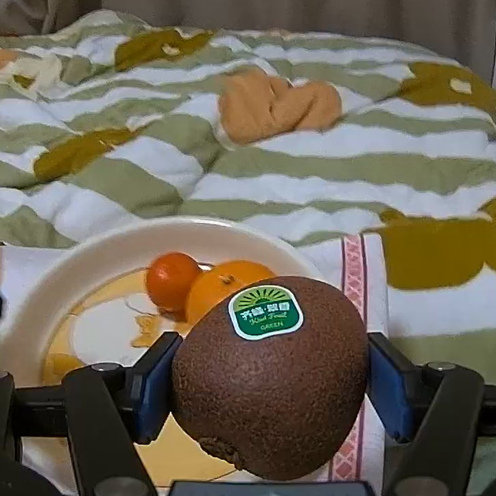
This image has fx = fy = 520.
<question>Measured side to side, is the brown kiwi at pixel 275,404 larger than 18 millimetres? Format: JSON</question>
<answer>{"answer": true}</answer>
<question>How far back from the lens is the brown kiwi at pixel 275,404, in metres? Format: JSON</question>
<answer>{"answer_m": 0.106}</answer>
